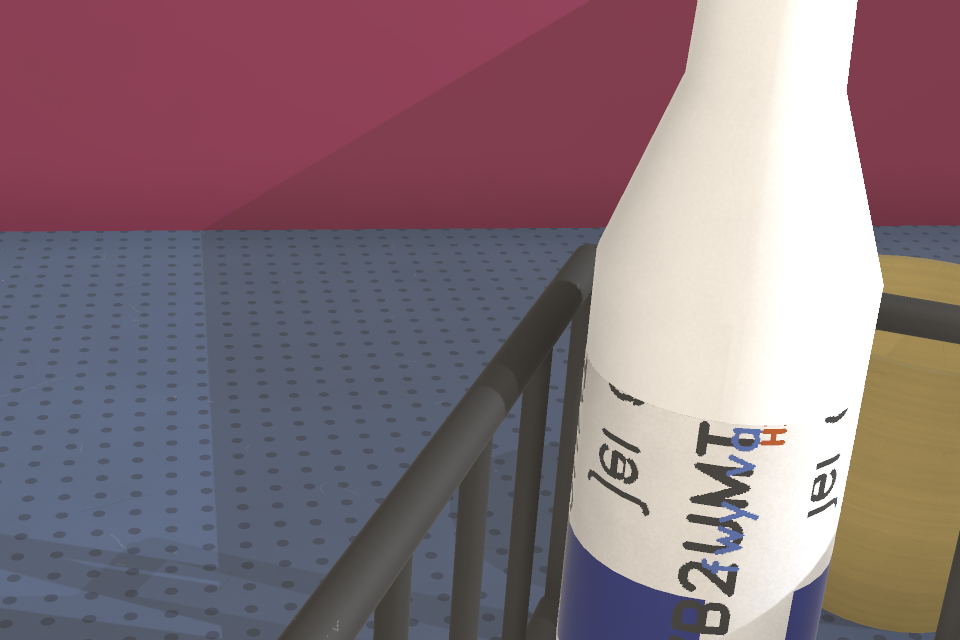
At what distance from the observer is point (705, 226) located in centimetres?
27.1

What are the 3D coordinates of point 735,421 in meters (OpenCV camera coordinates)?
(0.051, 0.020, 0.279)

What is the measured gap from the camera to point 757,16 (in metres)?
0.263

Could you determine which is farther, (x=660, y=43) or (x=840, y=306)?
(x=660, y=43)

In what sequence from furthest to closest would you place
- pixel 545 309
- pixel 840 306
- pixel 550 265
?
pixel 550 265
pixel 545 309
pixel 840 306

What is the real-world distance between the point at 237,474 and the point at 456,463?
234 mm

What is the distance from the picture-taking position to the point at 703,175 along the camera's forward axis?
27.2cm

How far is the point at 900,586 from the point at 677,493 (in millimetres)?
150

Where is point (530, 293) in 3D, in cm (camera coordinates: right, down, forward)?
(2.3, -1.2, 63.9)

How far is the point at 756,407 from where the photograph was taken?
277 millimetres

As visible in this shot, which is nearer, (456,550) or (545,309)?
(456,550)

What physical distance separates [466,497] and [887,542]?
16.8 centimetres

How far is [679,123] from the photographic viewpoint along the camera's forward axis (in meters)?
0.278

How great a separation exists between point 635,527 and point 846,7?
0.113 metres

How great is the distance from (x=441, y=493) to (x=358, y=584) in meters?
0.034

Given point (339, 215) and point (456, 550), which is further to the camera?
point (339, 215)

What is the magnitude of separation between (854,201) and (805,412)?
43mm

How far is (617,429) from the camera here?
29.3cm

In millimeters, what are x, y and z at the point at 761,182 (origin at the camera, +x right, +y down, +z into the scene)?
(54, -26, 268)

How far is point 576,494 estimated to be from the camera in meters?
0.314

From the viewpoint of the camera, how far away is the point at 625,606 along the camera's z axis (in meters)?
0.304

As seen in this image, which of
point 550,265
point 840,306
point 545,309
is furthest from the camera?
point 550,265

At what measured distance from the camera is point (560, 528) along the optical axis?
0.391 m
